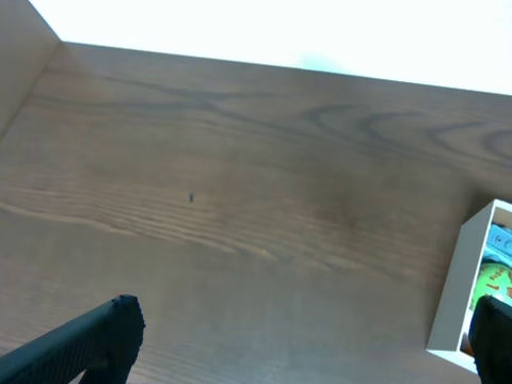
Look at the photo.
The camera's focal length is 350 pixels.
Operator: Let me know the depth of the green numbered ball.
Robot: I'd say 15.2 in.
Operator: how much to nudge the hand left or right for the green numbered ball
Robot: It's 8.9 in to the right.
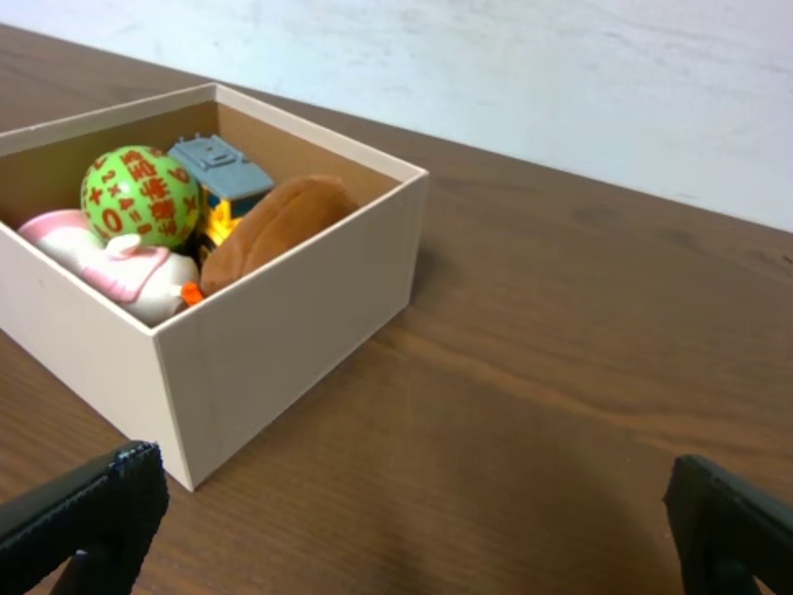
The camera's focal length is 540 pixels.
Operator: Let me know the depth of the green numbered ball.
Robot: I'd say 11.7 in.
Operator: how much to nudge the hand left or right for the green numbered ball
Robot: It's 6.0 in to the left.
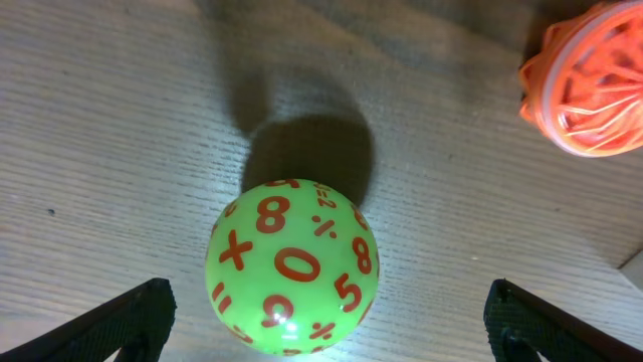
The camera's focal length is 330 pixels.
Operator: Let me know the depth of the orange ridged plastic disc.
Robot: I'd say 4.2 in.
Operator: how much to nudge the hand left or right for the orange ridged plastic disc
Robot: It's 3.3 in to the right.
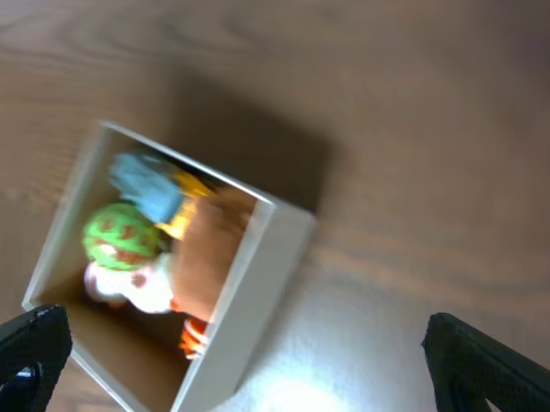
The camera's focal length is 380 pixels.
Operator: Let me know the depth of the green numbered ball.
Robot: I'd say 13.0 in.
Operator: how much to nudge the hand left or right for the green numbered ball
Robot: It's 4.2 in to the left.
